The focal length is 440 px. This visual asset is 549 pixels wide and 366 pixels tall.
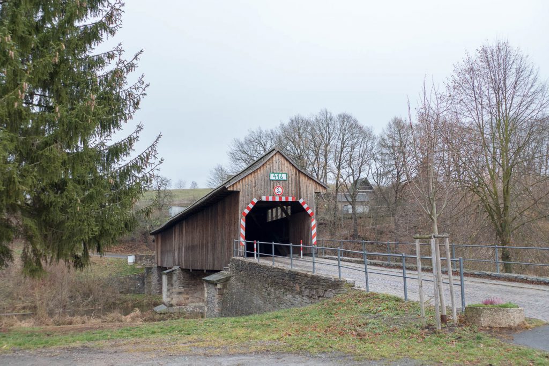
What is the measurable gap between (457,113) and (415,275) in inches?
286

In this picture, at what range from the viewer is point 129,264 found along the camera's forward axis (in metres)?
39.5

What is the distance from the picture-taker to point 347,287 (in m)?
10.7

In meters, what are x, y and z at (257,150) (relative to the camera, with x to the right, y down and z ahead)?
(-1.55, -2.96, 40.38)

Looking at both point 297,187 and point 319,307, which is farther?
point 297,187

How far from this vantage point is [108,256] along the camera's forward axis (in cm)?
4375

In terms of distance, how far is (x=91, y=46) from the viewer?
10.9 meters

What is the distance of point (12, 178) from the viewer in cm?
785

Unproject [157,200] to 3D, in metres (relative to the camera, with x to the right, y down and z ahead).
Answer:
(-3.16, 0.47, 11.90)

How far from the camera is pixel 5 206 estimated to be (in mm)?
8977

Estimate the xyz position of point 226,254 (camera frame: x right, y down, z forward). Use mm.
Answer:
(-2082, 3118, 19047)

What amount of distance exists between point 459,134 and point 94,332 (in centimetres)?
1375

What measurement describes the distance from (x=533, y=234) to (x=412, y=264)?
175 inches

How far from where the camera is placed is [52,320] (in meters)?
18.0

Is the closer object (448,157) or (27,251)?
(27,251)

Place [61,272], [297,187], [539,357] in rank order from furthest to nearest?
[61,272] → [297,187] → [539,357]

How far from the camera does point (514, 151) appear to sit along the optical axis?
16172 millimetres

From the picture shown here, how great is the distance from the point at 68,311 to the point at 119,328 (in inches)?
605

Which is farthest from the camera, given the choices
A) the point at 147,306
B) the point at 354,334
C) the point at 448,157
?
the point at 147,306

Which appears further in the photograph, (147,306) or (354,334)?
(147,306)

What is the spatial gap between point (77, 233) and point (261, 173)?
9756 millimetres

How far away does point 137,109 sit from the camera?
1112 centimetres

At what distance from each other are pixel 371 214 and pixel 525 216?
2306cm
